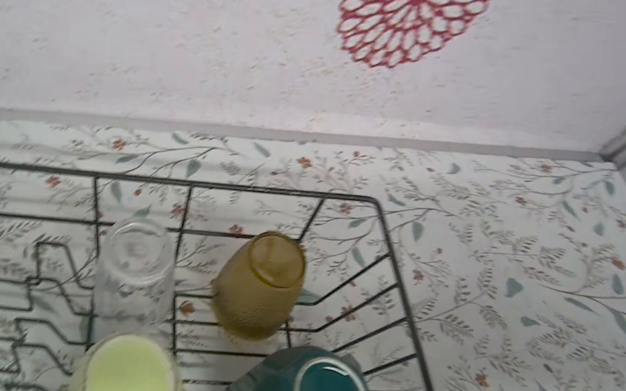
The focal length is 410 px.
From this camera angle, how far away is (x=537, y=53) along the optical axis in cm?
66.2

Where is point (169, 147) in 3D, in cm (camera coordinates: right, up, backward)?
(-17.6, 5.8, -49.1)

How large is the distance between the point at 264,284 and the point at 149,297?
0.090 meters

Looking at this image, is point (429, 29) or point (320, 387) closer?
point (320, 387)

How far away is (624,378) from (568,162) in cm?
31.4

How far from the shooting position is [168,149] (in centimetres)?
48.9

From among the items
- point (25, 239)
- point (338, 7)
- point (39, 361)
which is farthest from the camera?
point (338, 7)

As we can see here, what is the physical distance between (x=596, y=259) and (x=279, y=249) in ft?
1.602

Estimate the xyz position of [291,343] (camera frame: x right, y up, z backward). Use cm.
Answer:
(-2.3, -13.6, -40.7)

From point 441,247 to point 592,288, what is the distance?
189 mm

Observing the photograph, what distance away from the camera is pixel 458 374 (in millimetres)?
473

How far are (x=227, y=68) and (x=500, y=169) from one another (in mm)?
414

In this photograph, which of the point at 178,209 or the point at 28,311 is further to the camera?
the point at 178,209

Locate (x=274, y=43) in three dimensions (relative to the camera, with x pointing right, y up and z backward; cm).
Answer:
(-5.2, 16.8, -52.1)

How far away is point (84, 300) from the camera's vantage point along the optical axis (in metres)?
0.340

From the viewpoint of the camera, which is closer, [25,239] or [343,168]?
[25,239]

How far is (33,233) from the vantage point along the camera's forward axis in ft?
1.162

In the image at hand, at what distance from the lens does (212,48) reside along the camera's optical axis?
496 millimetres

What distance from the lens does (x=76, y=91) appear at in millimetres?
467

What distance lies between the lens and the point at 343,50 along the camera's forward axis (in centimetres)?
56.1

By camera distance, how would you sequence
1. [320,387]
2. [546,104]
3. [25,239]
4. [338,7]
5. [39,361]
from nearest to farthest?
[320,387] → [39,361] → [25,239] → [338,7] → [546,104]

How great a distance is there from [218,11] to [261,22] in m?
0.052

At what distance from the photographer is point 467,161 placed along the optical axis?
2.270 ft
